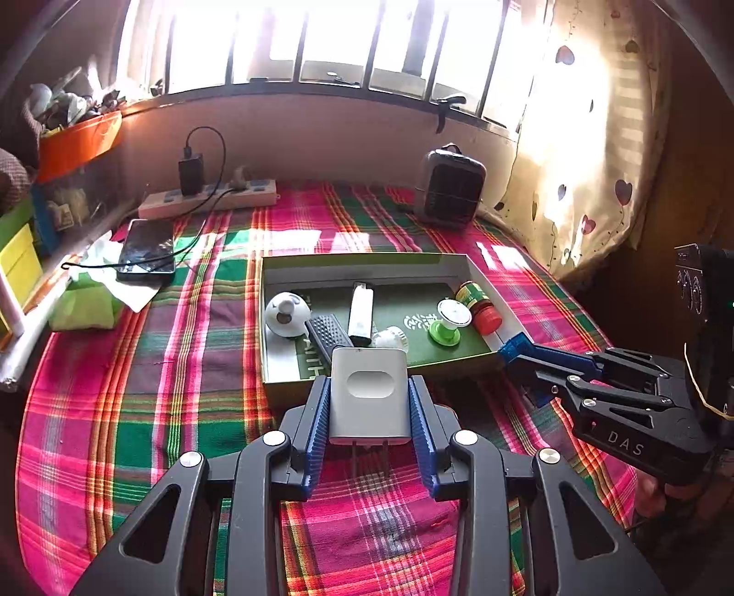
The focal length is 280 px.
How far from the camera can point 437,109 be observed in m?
0.49

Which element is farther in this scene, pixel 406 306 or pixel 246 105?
pixel 246 105

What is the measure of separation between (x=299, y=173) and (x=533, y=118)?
56.4cm

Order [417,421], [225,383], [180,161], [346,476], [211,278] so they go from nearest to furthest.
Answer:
1. [417,421]
2. [346,476]
3. [225,383]
4. [211,278]
5. [180,161]

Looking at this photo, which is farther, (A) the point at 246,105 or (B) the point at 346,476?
(A) the point at 246,105

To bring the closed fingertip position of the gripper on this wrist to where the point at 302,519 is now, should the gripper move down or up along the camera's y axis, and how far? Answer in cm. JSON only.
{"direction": "down", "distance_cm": 9.4}

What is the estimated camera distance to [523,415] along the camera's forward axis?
0.716 feet

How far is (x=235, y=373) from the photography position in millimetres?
206

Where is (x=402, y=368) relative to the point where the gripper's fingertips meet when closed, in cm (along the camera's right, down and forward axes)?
(1.5, -1.1, -1.3)

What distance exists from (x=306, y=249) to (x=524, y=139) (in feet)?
1.89

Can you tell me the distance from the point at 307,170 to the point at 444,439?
0.58 metres

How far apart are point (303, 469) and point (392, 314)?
0.23 metres

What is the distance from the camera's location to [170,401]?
17.4 centimetres

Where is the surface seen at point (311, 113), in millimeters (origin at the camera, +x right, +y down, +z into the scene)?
(-109, -394, 456)

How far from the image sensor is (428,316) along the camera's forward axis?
29.2 cm

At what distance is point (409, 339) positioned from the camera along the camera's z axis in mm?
264

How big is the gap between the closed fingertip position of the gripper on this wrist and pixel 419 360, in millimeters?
126

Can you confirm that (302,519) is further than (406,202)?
No

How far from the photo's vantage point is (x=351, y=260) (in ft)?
0.97

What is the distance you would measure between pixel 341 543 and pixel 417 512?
0.05 meters

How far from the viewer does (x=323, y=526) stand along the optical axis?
136mm

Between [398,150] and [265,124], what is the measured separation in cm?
28.9

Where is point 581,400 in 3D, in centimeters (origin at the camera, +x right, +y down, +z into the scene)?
(11.2, 4.7, 11.1)

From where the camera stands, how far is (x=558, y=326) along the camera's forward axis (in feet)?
1.07

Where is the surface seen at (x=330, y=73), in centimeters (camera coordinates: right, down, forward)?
(-7.3, -48.9, 42.5)

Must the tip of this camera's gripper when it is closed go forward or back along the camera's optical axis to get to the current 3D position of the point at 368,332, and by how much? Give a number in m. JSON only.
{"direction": "forward", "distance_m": 0.118}

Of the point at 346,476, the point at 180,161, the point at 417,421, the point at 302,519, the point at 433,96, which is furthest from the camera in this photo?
the point at 433,96
